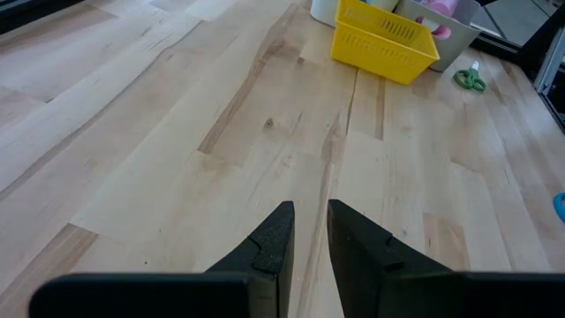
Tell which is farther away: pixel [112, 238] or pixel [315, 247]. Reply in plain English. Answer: Pixel [315, 247] is farther.
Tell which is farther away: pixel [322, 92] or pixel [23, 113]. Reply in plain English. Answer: Pixel [322, 92] is farther.
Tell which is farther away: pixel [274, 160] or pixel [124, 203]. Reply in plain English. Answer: Pixel [274, 160] is farther.
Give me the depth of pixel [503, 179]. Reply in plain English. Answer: About 0.344 meters.
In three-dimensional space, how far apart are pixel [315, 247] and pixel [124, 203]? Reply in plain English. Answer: Roughly 0.146 meters.
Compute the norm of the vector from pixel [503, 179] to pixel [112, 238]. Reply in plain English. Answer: It's about 0.412 meters.
